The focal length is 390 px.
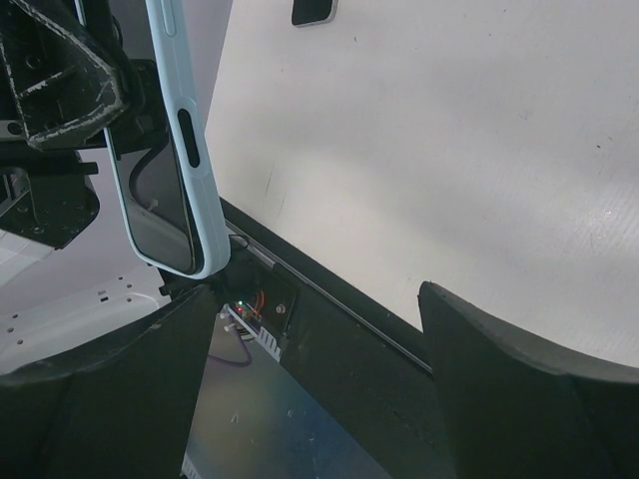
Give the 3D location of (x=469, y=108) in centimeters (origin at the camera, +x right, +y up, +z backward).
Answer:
(14.1, 12.9, -36.6)

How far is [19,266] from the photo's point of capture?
318 millimetres

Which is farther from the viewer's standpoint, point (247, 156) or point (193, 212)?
point (247, 156)

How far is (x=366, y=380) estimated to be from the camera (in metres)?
0.450

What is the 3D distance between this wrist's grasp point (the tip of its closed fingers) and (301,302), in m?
0.382

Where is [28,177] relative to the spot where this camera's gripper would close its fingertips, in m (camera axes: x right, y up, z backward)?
(-0.206, 0.066, -0.124)

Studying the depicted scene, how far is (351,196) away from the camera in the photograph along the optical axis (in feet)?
1.527

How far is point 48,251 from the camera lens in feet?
1.057

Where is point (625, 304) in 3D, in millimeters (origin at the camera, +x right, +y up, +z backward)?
(228, -45, -288)

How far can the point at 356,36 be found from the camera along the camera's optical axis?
45.5cm

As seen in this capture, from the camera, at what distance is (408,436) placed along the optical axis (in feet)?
1.353

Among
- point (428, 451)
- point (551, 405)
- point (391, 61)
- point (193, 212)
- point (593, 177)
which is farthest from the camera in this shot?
point (391, 61)

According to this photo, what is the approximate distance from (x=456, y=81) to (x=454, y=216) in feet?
0.427

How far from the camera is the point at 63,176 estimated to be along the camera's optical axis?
0.933ft

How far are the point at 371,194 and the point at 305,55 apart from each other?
0.221 meters

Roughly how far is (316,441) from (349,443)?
61mm

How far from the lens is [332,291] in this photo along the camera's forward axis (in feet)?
1.606

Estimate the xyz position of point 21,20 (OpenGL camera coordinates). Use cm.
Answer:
(-14.0, 10.5, -18.2)

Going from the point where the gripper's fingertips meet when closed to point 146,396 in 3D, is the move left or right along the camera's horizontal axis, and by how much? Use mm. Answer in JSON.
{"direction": "left", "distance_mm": 39}

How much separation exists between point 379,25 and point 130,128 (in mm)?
369

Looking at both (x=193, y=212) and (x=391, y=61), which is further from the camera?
(x=391, y=61)

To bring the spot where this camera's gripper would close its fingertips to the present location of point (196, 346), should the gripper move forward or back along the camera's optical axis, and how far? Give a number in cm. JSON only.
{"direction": "back", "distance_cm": 2.4}

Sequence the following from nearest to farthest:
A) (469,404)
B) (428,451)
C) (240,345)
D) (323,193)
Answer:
(469,404), (428,451), (323,193), (240,345)

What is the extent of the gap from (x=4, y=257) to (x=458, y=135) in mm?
405

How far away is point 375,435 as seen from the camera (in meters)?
0.441

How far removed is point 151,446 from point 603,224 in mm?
335

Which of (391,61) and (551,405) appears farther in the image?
(391,61)
